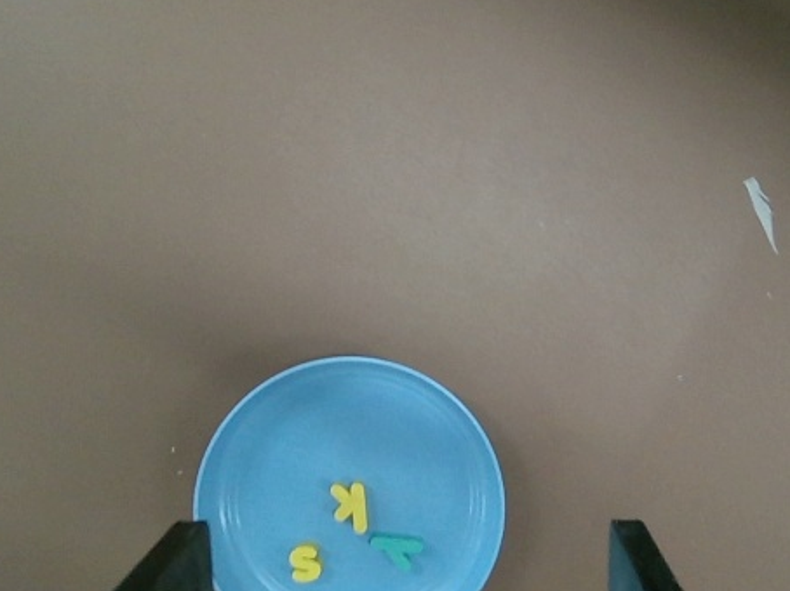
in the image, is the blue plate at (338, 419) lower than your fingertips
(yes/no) No.
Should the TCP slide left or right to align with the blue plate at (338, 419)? Left.
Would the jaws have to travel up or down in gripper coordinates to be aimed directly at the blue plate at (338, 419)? Down.
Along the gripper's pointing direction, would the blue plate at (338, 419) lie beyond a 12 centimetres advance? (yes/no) Yes.
